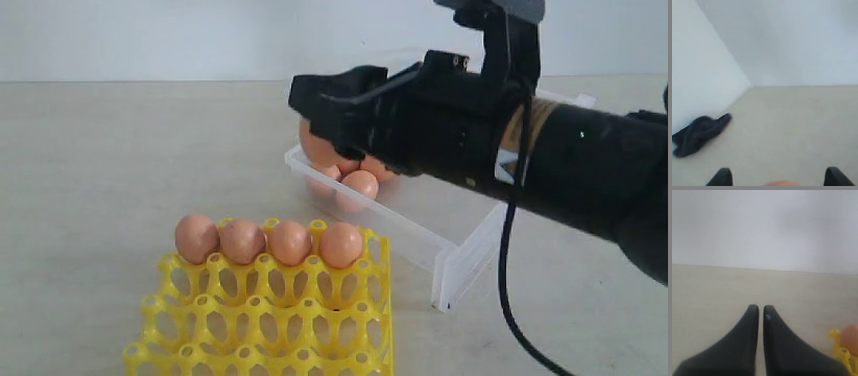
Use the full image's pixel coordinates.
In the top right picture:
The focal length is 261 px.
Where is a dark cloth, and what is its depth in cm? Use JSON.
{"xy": [698, 134], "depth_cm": 76.7}
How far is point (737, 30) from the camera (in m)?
0.759
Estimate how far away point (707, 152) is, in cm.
74.7
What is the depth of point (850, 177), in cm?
42.8
